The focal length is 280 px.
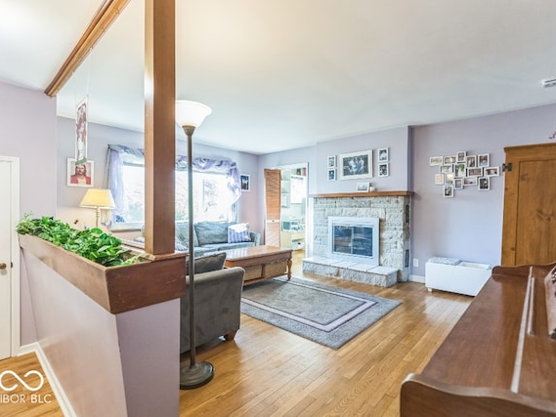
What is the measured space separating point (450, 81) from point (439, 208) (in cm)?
211

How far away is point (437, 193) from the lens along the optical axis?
4.31 meters

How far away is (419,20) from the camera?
188cm

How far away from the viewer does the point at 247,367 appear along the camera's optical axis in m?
2.21

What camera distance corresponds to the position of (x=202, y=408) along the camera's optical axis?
1.79 metres

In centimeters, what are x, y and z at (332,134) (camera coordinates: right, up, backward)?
(100, 136, -506)

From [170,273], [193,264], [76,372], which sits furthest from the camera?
[193,264]

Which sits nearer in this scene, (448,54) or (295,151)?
(448,54)

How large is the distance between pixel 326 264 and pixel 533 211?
354 centimetres

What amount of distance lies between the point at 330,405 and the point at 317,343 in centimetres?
78

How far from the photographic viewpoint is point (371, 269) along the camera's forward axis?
179 inches

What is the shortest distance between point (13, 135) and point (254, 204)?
4.80 metres

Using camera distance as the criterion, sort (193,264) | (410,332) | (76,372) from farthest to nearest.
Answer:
(410,332) → (193,264) → (76,372)

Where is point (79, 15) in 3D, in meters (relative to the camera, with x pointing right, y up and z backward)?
(-1.29, 1.26, -1.87)

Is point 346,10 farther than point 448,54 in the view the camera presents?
No

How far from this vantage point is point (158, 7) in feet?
3.80

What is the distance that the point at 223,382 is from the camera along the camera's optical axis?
2.04 metres

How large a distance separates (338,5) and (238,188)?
497 centimetres

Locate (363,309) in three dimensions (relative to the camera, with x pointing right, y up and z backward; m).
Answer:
(1.03, -1.21, -3.32)

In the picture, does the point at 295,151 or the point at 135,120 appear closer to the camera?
the point at 135,120

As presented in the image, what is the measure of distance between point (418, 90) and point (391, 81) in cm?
45

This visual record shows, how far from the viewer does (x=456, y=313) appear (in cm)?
320

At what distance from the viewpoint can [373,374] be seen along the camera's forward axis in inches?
82.2
